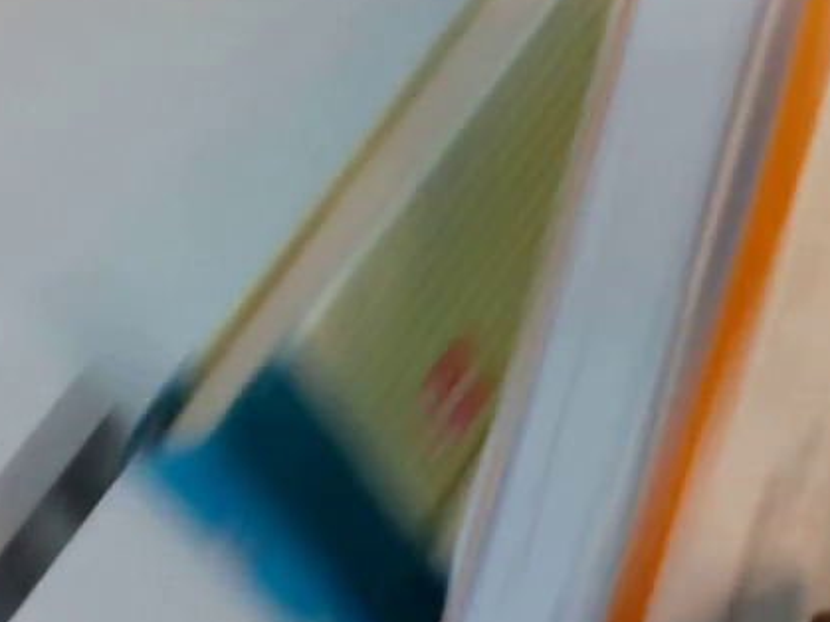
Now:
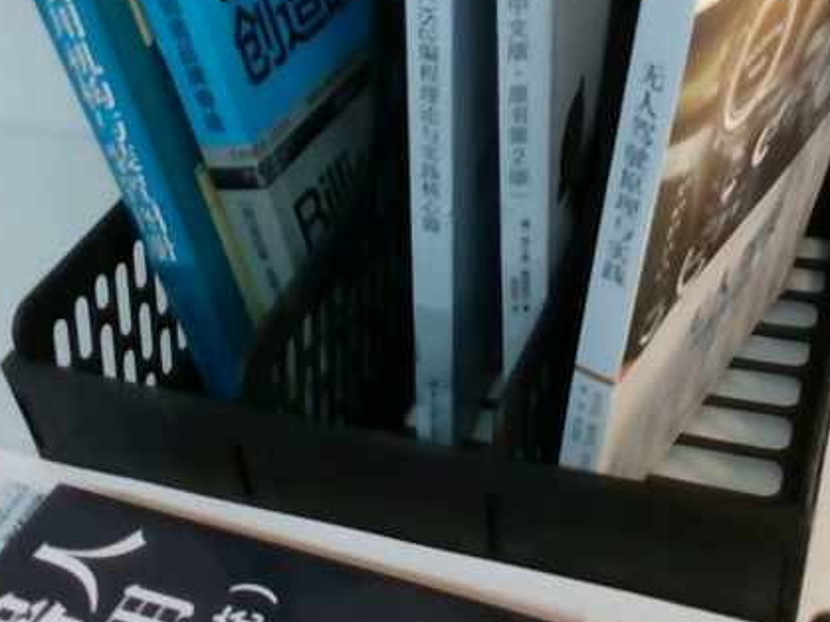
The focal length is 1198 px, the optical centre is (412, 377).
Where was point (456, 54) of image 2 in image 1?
out of view
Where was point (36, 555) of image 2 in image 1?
out of view
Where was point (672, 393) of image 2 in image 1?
out of view
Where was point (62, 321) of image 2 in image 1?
out of view
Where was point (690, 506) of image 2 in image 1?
out of view
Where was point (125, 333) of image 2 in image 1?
out of view
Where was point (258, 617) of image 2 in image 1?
out of view
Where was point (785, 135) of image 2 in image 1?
out of view
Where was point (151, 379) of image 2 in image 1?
out of view
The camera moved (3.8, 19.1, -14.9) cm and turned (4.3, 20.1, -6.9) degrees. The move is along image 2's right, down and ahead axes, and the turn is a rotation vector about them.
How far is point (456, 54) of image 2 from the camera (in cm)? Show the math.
In image 1: out of view, so can't triangulate
Depth: about 33.1 cm
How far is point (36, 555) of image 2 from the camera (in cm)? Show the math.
In image 1: out of view, so can't triangulate
Depth: about 35.7 cm
